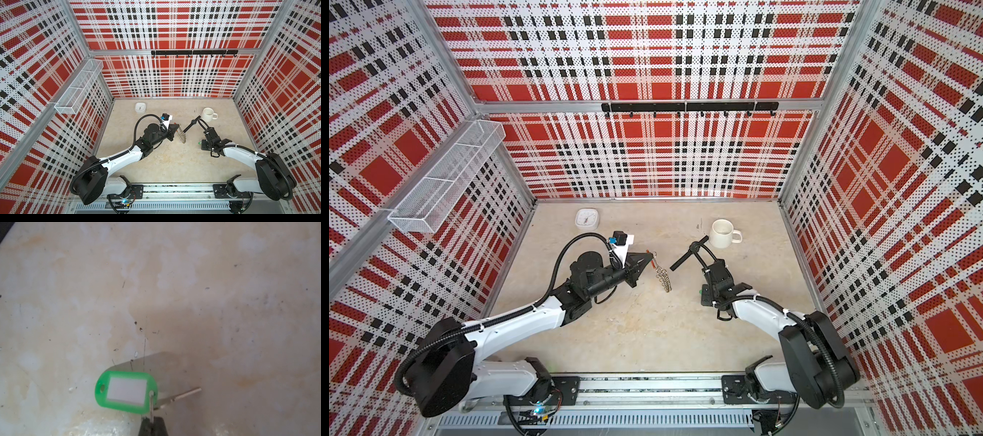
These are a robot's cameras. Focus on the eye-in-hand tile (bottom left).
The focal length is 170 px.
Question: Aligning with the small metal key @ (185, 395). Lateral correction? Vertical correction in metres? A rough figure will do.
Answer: 0.02 meters right and 0.00 meters up, roughly.

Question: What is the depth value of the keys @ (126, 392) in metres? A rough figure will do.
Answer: That's 0.10 meters.

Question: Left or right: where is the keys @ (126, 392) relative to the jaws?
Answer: Confirmed: left.

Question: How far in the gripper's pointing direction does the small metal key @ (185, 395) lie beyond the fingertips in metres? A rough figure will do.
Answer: 0.02 meters.

